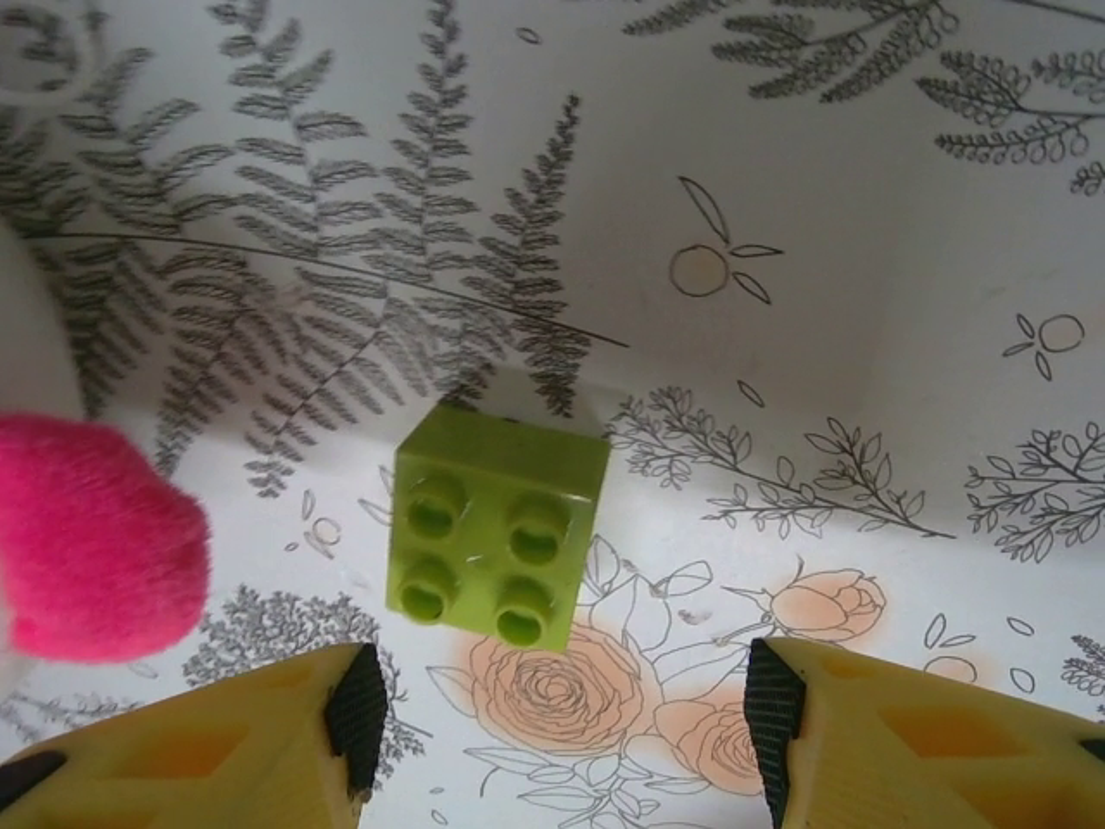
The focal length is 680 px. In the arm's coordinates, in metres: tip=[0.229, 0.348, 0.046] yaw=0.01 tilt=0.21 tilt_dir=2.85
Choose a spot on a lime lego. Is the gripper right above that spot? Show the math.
Lime lego: pixel (501, 548)
Spot straight below the gripper: (582, 607)
Gap right in the image: about -0.012 m
Gap up in the image: about 0.010 m
Image right, in the arm's axes = (cos(yaw), sin(yaw)) = (cos(0.01), sin(0.01)) = (1.000, 0.010)
Image up, in the arm's axes = (-sin(yaw), cos(yaw)) = (-0.010, 1.000)
Move = gap right * image right + gap up * image up = -0.012 * (1.000, 0.010) + 0.010 * (-0.010, 1.000) = (-0.012, 0.010) m
New position = tip + move = (0.229, 0.348) + (-0.012, 0.010) = (0.217, 0.358) m
Length of the move = sqrt((-0.012)^2 + 0.010^2) = 0.016 m
Lined up (within 0.02 m)? 0.016 < 0.02, so yes
